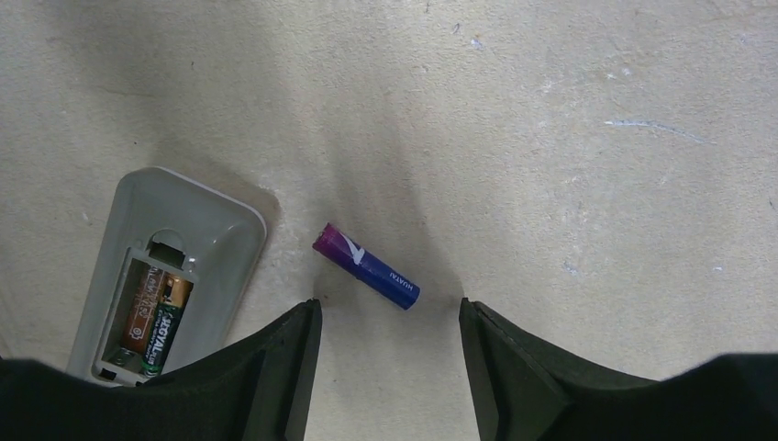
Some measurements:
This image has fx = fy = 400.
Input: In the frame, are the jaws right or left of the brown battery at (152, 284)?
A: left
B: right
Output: B: right
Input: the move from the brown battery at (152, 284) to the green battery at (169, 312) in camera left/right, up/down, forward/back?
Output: right: 0.4 centimeters / down: 1.0 centimeters / forward: 0.3 centimeters
